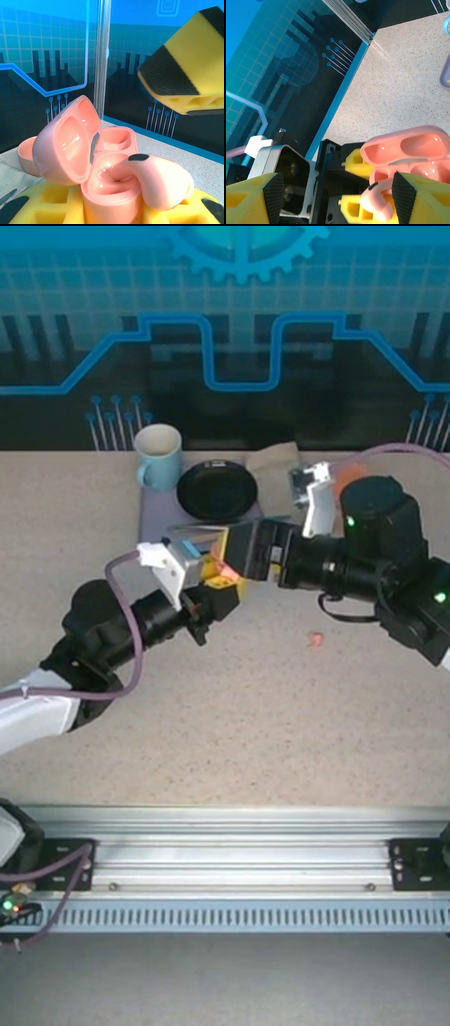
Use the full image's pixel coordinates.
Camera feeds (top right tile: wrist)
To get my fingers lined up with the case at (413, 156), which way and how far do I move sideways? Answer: About 50 millimetres to the right, I think.
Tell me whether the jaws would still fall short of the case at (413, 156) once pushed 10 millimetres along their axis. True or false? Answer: True.
